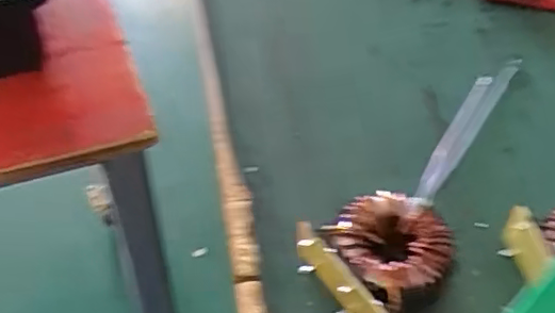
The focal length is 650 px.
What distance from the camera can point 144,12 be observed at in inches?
64.03

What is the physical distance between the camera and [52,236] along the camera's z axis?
121.6 centimetres

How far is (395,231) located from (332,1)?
259 mm

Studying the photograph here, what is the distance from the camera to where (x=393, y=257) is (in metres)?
0.36

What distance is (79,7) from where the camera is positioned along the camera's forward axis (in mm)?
553

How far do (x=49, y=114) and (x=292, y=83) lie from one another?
17.6 cm

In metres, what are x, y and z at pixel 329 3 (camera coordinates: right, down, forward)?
(0.045, -0.131, 0.558)

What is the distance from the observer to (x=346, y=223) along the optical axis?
0.37 meters

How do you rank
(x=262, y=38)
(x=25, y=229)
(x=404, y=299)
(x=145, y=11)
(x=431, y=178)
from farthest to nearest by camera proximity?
(x=145, y=11) > (x=25, y=229) > (x=262, y=38) > (x=431, y=178) > (x=404, y=299)

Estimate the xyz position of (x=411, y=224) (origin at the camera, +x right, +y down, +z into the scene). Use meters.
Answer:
(0.078, 0.039, 0.372)

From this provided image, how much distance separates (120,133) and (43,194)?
77.5cm

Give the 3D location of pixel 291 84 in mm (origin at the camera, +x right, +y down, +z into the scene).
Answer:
(11, -55, 502)

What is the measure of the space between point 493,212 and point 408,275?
110mm

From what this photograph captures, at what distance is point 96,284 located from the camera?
1.25 meters

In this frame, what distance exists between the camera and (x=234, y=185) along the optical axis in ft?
1.43

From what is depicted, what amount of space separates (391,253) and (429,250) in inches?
0.87

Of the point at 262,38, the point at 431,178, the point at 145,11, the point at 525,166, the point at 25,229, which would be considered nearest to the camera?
the point at 431,178

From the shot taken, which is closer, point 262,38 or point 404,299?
point 404,299

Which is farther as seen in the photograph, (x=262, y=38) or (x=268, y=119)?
(x=262, y=38)

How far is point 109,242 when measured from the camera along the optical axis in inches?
48.28

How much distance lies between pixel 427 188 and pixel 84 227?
0.92m

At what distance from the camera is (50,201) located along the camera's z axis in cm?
118.9

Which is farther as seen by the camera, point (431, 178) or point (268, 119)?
point (268, 119)
